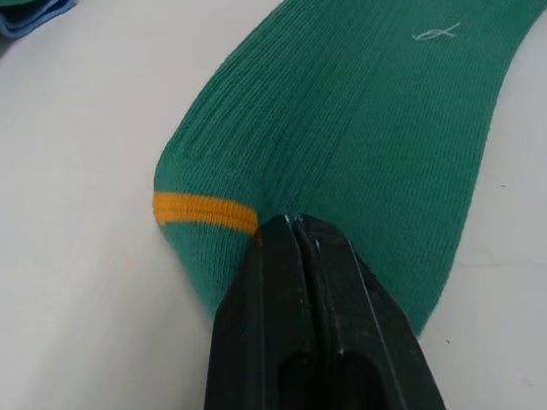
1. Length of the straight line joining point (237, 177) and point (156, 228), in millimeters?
27 millimeters
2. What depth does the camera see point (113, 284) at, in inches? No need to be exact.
4 inches
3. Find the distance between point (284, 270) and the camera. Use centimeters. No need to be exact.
7 centimeters
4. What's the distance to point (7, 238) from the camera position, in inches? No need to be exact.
4 inches
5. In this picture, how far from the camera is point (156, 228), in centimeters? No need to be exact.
11 centimeters
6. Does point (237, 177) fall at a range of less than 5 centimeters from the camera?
Nope
